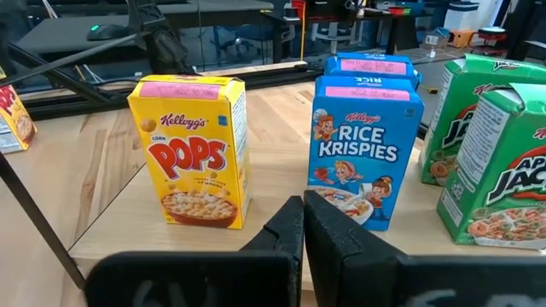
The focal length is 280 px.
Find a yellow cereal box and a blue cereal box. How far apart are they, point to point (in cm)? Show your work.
Yellow cereal box: at (188, 107), depth ≈ 18.3 cm
Blue cereal box: at (367, 107), depth ≈ 18.1 cm
Gap across the image ≈ 11.6 cm
Depth gap = 18.3 - 18.1 = 0.2 cm
Distance = √(gap across the image² + depth gap²) = √(11.6² + 0.2²) = 11.6 cm
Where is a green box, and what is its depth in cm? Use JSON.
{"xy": [491, 203], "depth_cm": 20.7}
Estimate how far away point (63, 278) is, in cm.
24.8
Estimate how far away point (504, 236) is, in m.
0.222
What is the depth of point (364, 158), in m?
0.201
